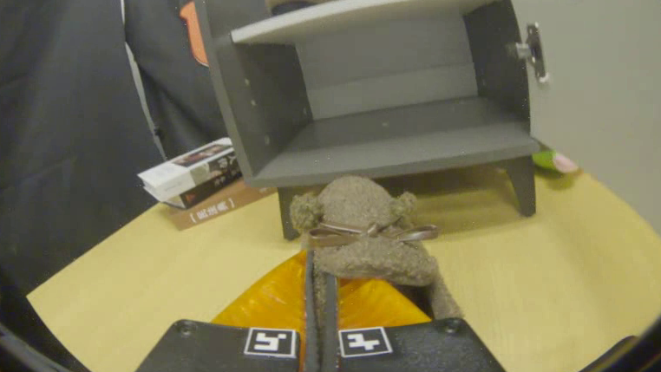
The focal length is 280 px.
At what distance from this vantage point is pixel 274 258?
332 millimetres

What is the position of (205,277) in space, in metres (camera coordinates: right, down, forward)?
(-0.154, 0.140, 0.314)

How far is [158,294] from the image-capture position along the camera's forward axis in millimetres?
282

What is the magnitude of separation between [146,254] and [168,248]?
47mm

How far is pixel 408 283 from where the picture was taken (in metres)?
0.123

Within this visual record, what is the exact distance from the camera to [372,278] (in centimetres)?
12.0

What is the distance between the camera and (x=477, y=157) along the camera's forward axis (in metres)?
0.245

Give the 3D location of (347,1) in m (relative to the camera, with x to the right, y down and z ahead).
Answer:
(0.020, -0.202, 0.213)

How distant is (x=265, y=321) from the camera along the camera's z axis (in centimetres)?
8.8

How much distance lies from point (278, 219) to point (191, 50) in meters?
0.711

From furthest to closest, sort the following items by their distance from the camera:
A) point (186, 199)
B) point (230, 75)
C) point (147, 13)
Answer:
point (147, 13)
point (186, 199)
point (230, 75)

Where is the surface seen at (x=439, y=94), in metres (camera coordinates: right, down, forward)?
(0.202, -0.182, 0.457)

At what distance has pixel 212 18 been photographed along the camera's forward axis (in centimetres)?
22.0

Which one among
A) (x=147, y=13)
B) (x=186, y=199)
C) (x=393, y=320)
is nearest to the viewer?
(x=393, y=320)

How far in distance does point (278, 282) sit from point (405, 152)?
8.48 inches

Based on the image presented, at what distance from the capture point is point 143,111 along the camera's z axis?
805mm

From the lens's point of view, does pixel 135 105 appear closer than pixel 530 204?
No

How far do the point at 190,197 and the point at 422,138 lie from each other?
39.0 centimetres

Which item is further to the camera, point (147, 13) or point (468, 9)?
point (147, 13)

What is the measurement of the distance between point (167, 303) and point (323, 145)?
0.311 meters

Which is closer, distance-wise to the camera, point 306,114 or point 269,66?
point 269,66

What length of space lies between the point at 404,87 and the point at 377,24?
0.461ft

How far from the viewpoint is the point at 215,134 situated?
33.95 inches
